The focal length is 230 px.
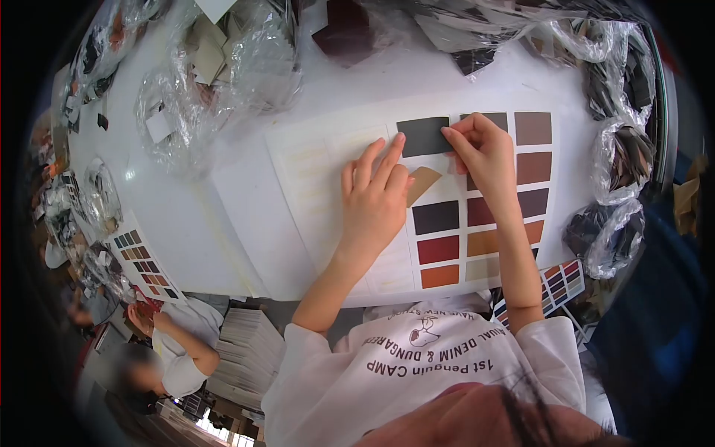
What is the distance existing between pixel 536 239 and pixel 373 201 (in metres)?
0.312

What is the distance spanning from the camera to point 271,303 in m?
1.746

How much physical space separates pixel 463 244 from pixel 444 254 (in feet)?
0.117

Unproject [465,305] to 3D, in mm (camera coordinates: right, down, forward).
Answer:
(195, 161, 403)

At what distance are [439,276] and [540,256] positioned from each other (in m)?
0.209

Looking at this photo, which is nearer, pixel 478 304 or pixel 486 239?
pixel 486 239

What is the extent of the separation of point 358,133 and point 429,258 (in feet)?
0.733

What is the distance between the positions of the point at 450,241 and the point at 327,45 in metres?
0.328

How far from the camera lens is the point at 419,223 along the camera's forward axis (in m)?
0.332

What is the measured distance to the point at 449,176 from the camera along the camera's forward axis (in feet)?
0.957

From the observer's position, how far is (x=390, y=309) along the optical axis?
0.459m

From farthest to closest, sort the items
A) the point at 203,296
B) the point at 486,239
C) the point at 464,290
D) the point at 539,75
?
the point at 203,296, the point at 464,290, the point at 486,239, the point at 539,75

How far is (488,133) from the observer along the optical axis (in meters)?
0.211

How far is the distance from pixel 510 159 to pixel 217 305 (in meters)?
1.048

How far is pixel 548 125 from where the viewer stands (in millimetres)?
228

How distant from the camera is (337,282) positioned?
30.8 centimetres

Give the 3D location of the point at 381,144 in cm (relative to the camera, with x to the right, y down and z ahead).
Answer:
(1.7, -9.5, 26.2)

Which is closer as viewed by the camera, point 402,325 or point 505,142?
point 505,142

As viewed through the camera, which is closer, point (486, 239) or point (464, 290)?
point (486, 239)

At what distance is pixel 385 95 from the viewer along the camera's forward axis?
0.813 ft

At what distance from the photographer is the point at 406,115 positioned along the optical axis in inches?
10.13

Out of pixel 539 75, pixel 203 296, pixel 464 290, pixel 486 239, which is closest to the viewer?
pixel 539 75

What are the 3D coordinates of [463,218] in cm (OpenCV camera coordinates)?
(14.4, -0.8, 32.0)
